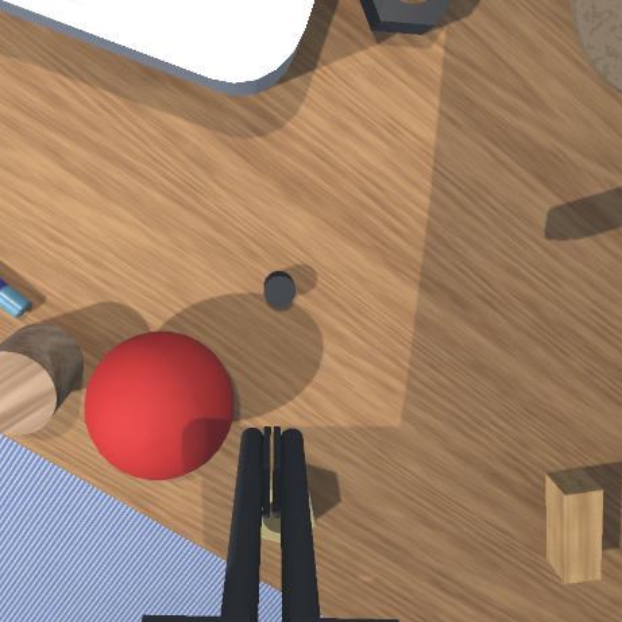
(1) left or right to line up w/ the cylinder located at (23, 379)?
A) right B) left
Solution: B) left
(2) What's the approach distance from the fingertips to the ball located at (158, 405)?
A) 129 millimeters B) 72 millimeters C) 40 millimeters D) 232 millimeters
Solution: B) 72 millimeters
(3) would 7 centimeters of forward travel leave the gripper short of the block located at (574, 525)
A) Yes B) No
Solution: A) Yes
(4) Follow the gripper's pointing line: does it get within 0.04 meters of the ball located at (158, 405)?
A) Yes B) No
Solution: B) No
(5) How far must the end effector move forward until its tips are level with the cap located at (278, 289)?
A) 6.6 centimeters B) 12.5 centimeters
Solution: B) 12.5 centimeters
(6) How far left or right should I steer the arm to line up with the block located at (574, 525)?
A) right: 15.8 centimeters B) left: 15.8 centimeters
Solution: A) right: 15.8 centimeters
